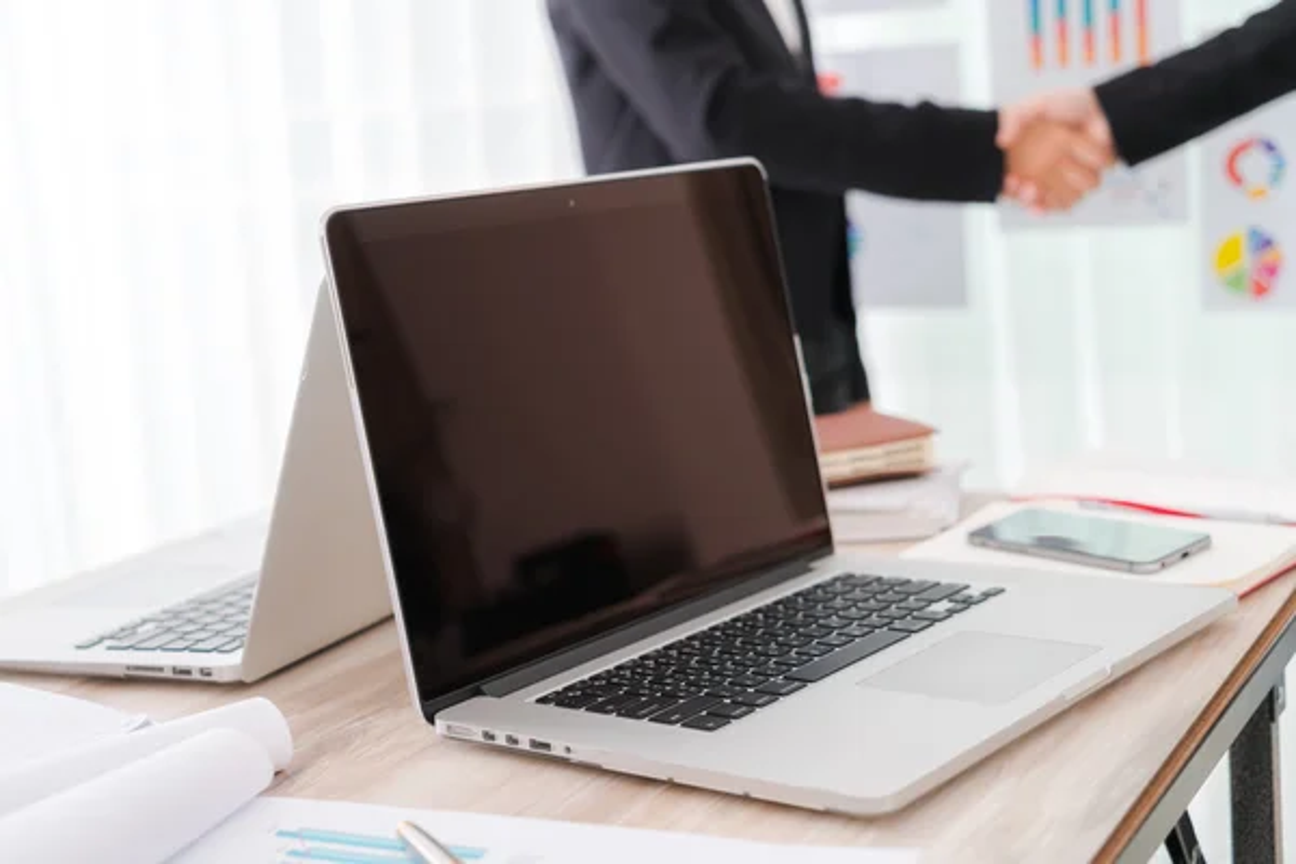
**The silver smartphone at pixel [1091, 541] is how far from the laptop keyboard at pixel [767, 651]? Roughly is fine.**
0.3 m.

**Looking at this photo, what's the depth of the open silver laptop at pixel [668, 513]? Roughly is fine.**
1.4 m.

**From the camera, how far is the silver smartphone? Roughly is fine.**
1.5 m.

**Distance of the brown book at pixel [871, 446] relative to the open silver laptop at pixel [668, 513]? Roughly is fine.**
0.3 m.

**hey which is further back, the brown book or the laptop keyboard at pixel [767, 651]**
The brown book.

